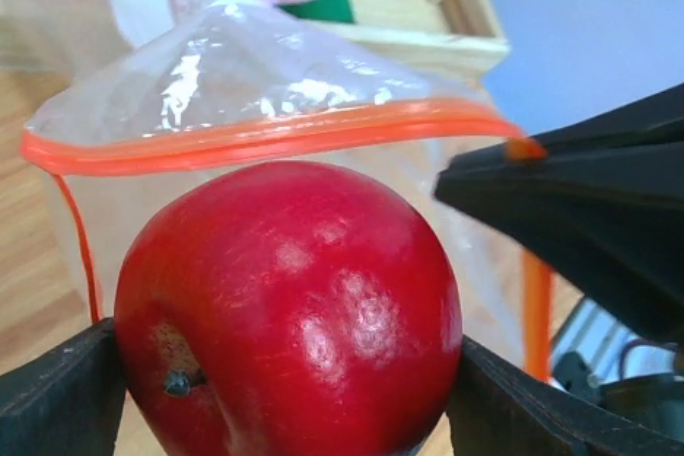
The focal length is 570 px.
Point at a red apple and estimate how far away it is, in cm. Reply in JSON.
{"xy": [288, 315], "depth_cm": 10.0}
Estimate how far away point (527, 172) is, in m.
0.153
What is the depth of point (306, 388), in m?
0.099
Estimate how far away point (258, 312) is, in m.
0.100
